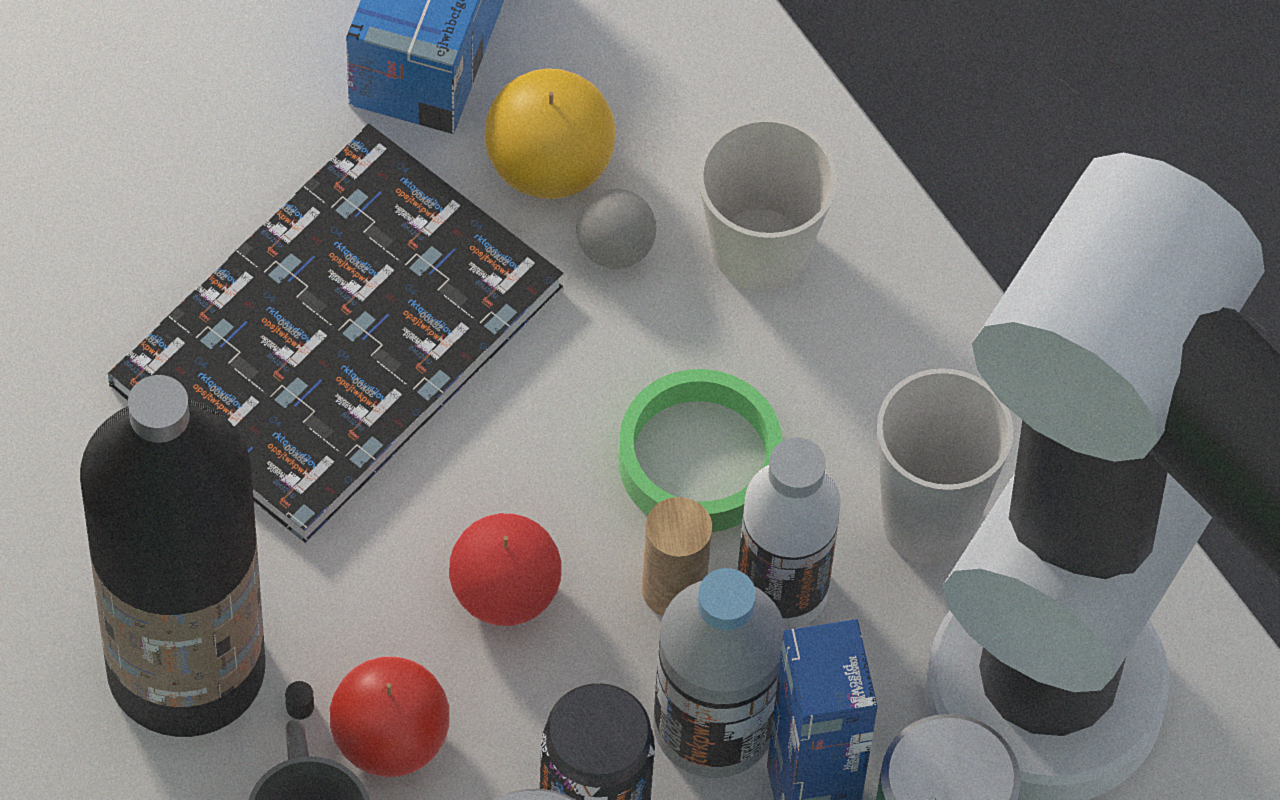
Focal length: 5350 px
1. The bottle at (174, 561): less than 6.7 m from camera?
yes
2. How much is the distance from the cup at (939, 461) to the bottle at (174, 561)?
approx. 0.48 m
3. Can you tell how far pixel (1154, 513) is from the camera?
approx. 2.71 m
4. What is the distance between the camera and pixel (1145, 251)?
approx. 2.53 m
